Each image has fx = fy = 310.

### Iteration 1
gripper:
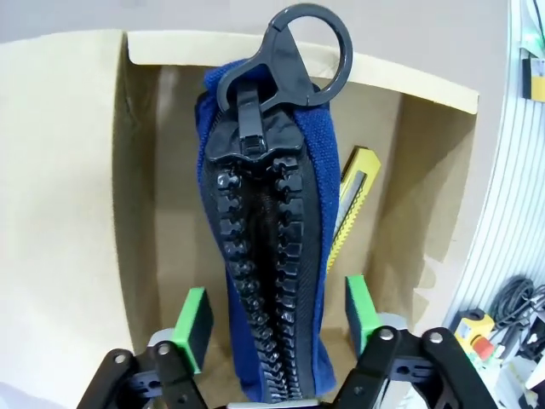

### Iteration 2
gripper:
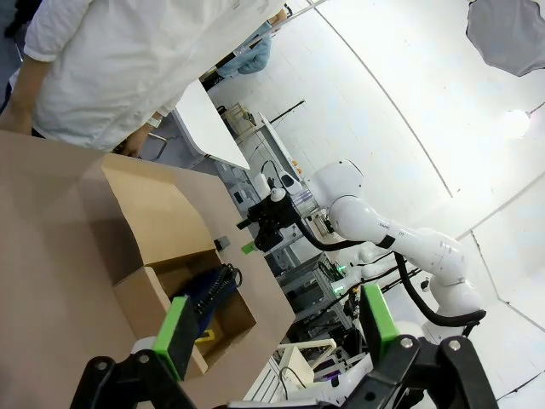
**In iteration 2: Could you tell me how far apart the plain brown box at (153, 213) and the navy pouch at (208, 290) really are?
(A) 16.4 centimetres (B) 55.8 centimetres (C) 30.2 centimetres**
A

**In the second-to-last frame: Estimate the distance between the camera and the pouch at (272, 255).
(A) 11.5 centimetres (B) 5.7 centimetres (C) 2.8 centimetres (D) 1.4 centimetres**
A

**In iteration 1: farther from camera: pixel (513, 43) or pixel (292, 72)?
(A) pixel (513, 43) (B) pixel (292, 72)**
A

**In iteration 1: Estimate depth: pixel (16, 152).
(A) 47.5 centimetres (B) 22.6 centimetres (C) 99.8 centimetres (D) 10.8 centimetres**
D

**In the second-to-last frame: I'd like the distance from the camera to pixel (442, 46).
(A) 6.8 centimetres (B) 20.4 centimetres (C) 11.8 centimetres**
B

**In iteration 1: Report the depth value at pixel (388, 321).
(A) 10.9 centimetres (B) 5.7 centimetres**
A

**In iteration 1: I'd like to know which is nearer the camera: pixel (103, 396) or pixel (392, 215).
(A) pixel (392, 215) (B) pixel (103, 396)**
B

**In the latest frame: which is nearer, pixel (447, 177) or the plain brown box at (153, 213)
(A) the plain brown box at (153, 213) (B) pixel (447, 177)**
A

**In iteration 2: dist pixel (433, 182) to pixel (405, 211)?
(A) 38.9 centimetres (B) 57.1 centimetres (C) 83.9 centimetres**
B

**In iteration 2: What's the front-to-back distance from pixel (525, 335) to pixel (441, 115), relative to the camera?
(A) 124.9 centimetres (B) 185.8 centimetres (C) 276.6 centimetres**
A

